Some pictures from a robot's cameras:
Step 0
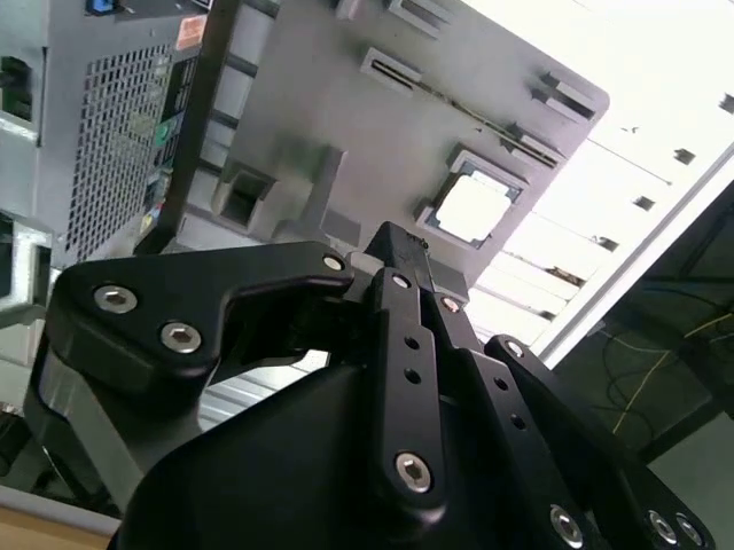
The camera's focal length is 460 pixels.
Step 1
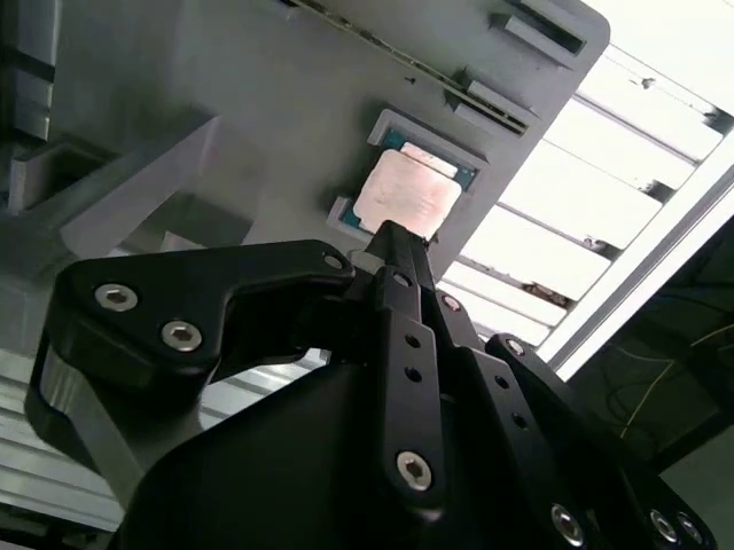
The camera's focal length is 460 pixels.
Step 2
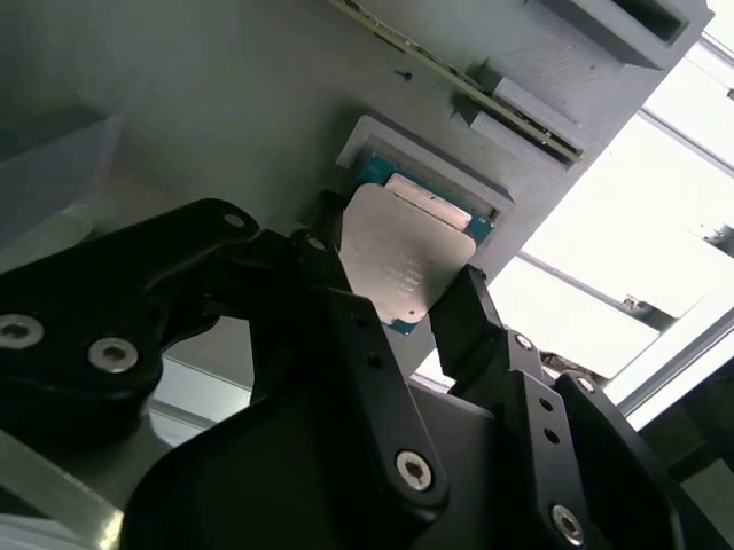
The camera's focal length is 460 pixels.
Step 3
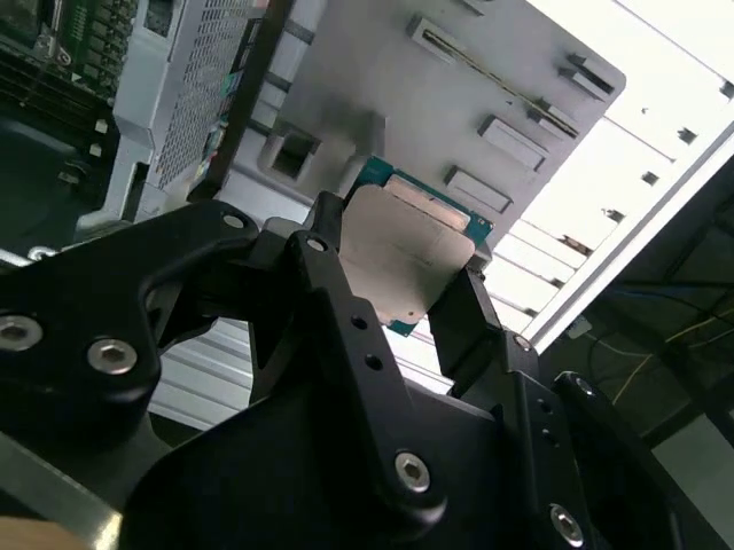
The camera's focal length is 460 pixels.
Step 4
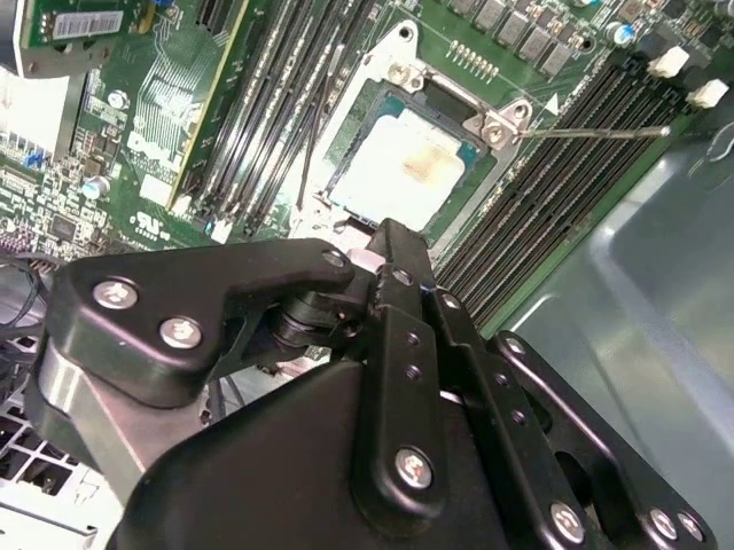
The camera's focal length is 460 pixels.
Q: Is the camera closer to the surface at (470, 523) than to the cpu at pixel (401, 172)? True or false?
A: True
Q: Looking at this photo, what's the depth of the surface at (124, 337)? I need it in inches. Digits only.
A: 2.6
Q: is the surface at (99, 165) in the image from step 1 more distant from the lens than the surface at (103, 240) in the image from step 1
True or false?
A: True
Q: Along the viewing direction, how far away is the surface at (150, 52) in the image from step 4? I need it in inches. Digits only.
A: 7.3
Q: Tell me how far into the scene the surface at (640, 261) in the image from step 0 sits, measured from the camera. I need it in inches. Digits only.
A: 14.4
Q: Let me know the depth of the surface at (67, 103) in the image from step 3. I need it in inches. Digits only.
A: 13.5
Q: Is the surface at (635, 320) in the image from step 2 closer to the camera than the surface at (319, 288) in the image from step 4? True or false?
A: False
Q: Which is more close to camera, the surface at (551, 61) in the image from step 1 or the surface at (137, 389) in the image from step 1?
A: surface at (137, 389) in the image from step 1
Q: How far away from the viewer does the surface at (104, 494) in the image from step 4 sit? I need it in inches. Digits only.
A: 8.7
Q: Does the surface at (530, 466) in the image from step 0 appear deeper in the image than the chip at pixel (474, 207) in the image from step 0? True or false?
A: False
